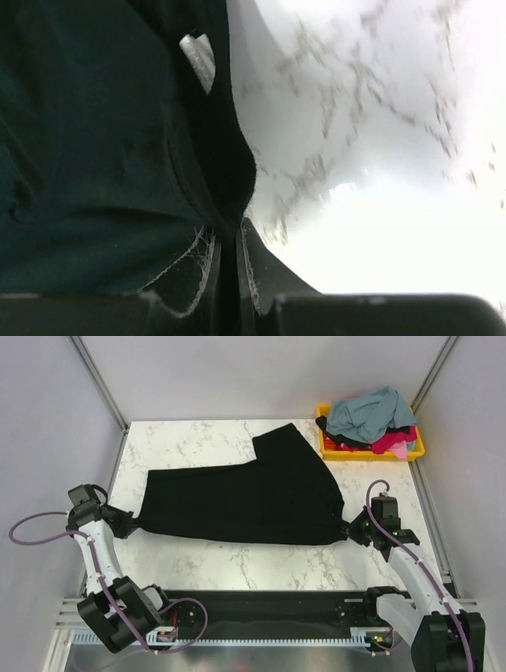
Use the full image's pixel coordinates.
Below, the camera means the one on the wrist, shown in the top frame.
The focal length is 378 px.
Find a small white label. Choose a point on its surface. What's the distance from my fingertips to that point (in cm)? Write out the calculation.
Where the fingertips would meet: pixel (229, 225), depth ≈ 14.9 cm
Small white label: pixel (201, 59), depth ≈ 19.2 cm
Forward = object depth - fingertip depth = 19.2 - 14.9 = 4.3 cm
Right of the fingertips ≈ -1.5 cm
Down from the fingertips ≈ -7.9 cm
Total distance = sqrt(forward^2 + right^2 + down^2) = sqrt(4.3^2 + (-1.5)^2 + (-7.9)^2) = 9.1 cm
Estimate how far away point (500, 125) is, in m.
0.144
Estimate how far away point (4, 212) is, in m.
0.277
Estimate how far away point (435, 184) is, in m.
0.163
